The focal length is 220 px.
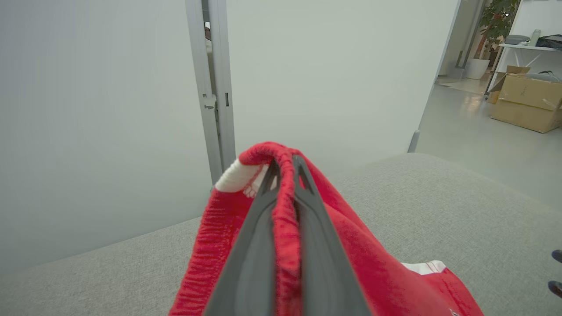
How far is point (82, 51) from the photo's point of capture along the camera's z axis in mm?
380

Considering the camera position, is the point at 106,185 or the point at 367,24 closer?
the point at 106,185

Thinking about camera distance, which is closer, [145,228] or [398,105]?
[145,228]

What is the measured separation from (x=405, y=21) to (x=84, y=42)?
90.2 centimetres

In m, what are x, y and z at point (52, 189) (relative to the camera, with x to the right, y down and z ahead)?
(-0.494, 0.081, 0.440)

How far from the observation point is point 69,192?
0.46 meters

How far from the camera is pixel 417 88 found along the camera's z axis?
3.000 ft

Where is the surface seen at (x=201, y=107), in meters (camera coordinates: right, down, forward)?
(-0.195, -0.110, 0.529)

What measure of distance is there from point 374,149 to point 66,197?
102.0 centimetres

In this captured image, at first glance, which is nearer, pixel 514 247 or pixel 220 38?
pixel 514 247

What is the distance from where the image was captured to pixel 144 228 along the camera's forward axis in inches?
22.75

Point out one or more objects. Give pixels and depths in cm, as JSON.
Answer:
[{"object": "red waistband", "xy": [285, 193], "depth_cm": 8.2}]

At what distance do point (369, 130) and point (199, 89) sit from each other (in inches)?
26.10

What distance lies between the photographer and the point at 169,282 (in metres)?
0.24

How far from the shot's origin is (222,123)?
572 mm

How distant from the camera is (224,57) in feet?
1.67

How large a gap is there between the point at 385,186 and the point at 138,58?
0.57 metres

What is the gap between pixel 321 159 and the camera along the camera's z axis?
803 millimetres
